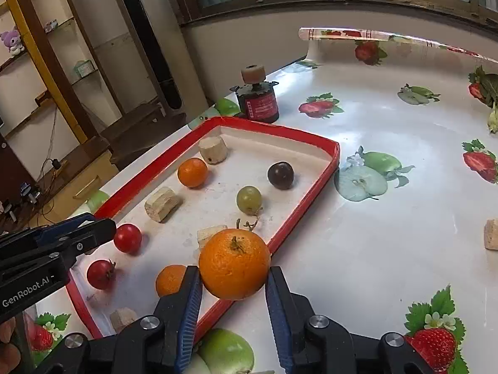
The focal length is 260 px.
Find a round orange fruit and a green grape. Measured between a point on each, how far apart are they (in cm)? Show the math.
Round orange fruit: pixel (167, 282), depth ≈ 19.6 cm
Green grape: pixel (249, 199), depth ≈ 24.7 cm
Gap in the image plane ≈ 9.6 cm
Depth gap = 24.7 - 19.6 = 5.1 cm
Straight-line distance = √(gap in the image plane² + depth gap²) = √(9.6² + 5.1²) = 10.9 cm
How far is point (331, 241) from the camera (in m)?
0.21
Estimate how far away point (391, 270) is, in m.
0.18
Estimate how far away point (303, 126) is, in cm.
34.9
